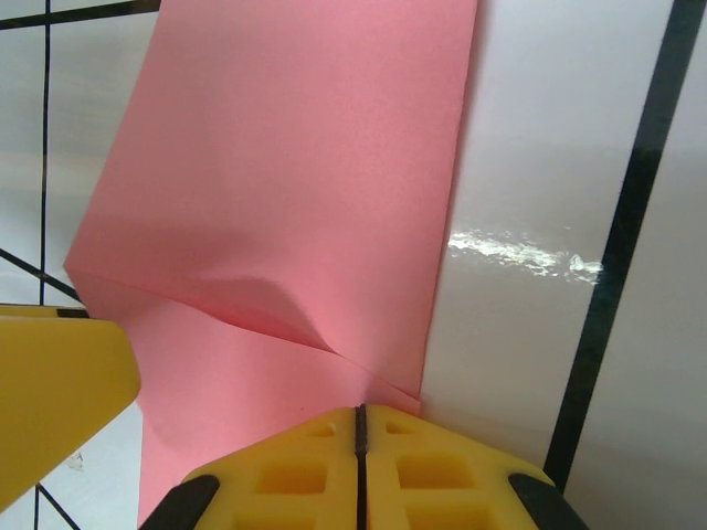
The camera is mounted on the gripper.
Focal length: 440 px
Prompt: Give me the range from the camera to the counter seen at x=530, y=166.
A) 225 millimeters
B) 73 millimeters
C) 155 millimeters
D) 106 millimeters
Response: B

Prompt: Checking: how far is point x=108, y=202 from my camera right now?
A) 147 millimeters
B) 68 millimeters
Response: A

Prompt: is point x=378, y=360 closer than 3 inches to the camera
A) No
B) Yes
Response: A

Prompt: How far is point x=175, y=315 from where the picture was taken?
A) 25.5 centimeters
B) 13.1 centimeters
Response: B

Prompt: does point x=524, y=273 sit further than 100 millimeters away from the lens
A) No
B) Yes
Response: A

